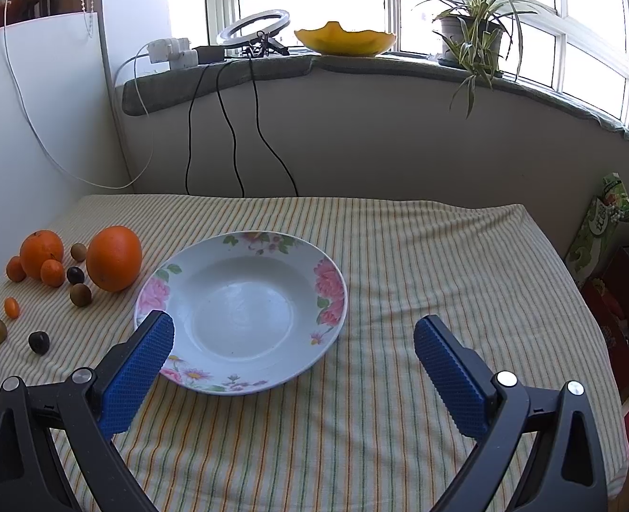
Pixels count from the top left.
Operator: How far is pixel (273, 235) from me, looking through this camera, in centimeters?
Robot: 29.5 cm
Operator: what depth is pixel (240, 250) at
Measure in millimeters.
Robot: 291 mm
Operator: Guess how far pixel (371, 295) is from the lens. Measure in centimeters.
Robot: 27.4 cm
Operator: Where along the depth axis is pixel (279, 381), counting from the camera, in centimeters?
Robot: 17.1 cm
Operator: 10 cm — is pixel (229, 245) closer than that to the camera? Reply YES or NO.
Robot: NO
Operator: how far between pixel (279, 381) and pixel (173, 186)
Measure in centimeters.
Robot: 54.1 cm
